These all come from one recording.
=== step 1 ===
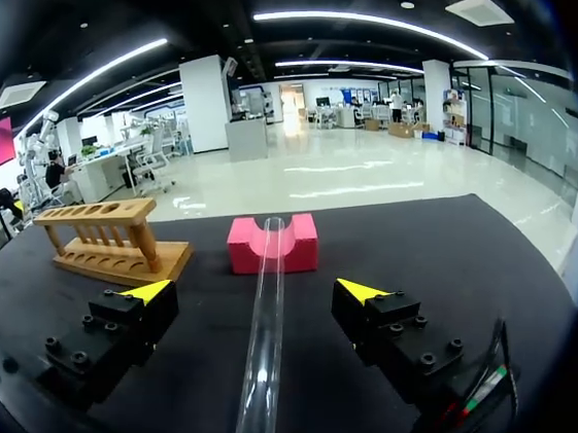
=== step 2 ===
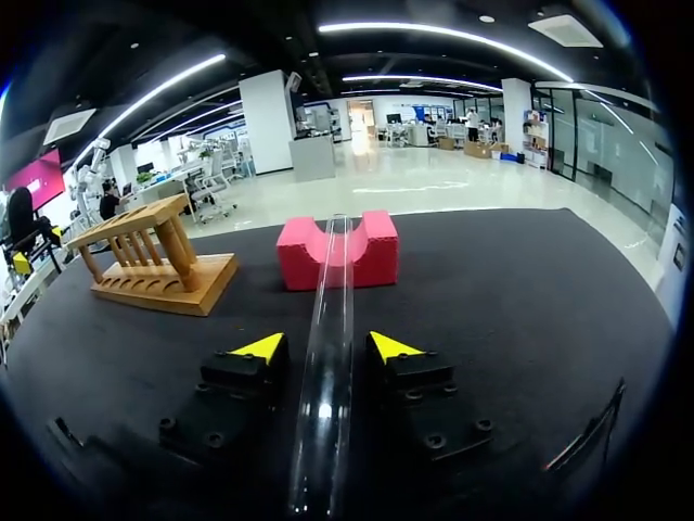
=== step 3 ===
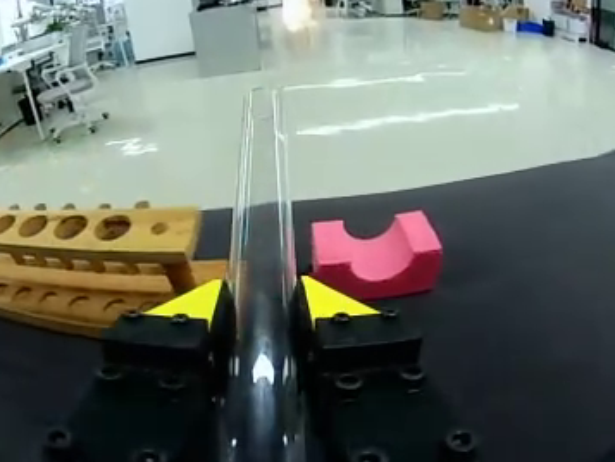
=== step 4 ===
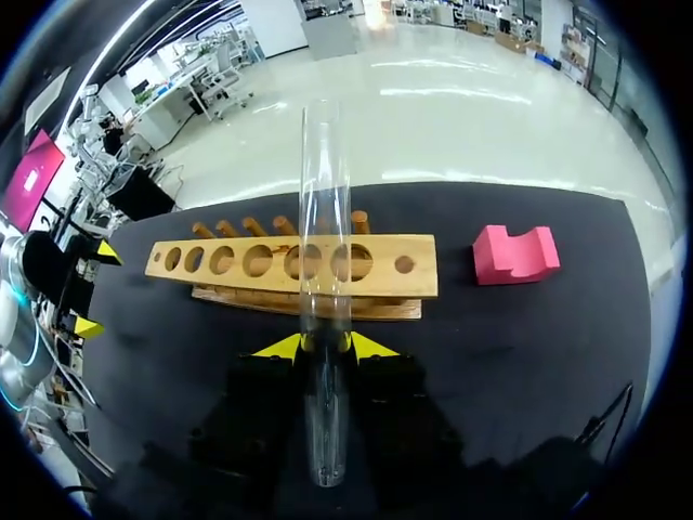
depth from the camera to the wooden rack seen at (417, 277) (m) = 0.11
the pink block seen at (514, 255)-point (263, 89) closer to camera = pink block seen at (514, 255)
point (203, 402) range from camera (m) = 0.18
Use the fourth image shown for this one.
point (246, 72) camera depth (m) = 3.17
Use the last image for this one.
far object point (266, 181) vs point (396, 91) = point (396, 91)
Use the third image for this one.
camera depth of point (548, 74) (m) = 3.00
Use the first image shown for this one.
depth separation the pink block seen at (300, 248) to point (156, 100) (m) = 4.41
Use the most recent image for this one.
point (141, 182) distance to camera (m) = 1.29
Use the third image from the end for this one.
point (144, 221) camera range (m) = 0.11
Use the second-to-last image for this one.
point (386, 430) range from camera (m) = 0.06
